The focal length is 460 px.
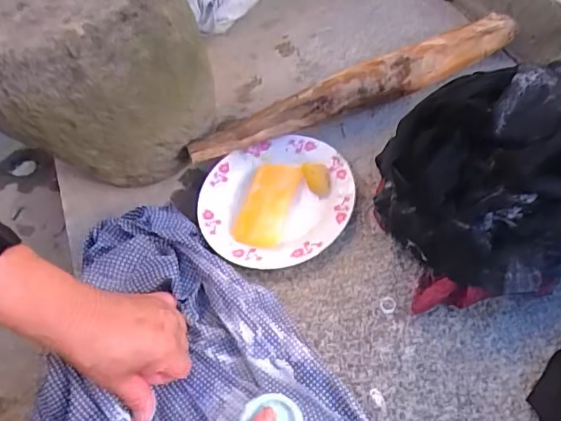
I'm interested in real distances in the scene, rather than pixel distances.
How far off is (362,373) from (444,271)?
12.3 centimetres

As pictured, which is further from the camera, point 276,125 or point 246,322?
point 276,125

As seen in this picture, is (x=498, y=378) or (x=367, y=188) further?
(x=367, y=188)

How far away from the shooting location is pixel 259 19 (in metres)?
0.717

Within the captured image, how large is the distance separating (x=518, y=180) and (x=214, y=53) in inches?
18.96

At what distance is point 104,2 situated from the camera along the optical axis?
44.5cm

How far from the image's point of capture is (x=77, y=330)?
0.383 metres

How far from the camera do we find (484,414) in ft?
1.226

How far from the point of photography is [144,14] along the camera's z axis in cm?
43.4

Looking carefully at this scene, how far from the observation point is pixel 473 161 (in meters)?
0.364

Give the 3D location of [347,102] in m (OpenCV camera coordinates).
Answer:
(0.082, -0.129, 0.548)

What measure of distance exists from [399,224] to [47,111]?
33.9 centimetres

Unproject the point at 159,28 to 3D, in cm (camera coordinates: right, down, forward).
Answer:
(-10.5, -16.3, 43.7)

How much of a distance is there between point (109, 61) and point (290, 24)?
1.170 feet

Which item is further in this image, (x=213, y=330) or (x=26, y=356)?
(x=26, y=356)

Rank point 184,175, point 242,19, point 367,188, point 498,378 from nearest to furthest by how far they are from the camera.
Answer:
1. point 498,378
2. point 367,188
3. point 184,175
4. point 242,19

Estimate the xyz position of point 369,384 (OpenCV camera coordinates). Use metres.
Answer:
(0.082, 0.158, 0.410)

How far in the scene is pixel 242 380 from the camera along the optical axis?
0.436 m

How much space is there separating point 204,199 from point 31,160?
1.211 ft

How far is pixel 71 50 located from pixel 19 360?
406 millimetres

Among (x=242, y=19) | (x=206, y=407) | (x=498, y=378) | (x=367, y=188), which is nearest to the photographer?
(x=498, y=378)

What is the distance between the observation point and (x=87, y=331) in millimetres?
386

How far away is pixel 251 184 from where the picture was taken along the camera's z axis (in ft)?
1.727
